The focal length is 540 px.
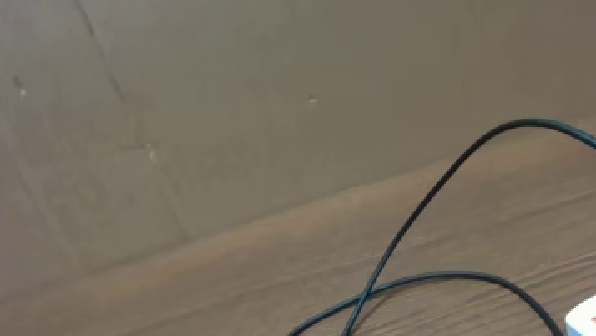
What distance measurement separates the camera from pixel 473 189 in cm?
54.6

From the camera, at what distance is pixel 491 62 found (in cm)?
60.3

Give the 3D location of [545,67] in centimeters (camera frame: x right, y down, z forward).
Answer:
(28.1, -11.4, 60.5)

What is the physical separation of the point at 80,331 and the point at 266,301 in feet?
0.679

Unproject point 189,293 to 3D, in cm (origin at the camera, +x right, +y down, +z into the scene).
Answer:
(-10.8, 12.7, 54.6)

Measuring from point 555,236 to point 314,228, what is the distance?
0.817 feet

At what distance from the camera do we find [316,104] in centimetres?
61.7

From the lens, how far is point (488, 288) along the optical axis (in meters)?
0.399

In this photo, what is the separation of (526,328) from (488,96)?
333mm

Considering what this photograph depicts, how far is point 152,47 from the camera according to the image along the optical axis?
0.598m

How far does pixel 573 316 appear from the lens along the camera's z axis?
308mm

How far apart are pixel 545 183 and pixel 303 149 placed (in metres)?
0.266

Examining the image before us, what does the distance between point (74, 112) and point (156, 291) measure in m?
0.219

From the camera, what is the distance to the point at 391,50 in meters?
0.599

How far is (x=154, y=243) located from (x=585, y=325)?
19.90 inches

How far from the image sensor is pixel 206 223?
0.663 metres

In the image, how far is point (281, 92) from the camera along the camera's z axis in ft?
2.012

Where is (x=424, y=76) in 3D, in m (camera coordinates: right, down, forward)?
(0.143, -0.103, 0.607)

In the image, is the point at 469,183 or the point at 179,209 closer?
the point at 469,183

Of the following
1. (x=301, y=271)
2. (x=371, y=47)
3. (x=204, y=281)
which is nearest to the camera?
(x=301, y=271)

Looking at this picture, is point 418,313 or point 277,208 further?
point 277,208

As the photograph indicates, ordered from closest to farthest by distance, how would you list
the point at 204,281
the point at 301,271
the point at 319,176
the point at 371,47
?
the point at 301,271 → the point at 204,281 → the point at 371,47 → the point at 319,176

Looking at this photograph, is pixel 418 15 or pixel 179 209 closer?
pixel 418 15
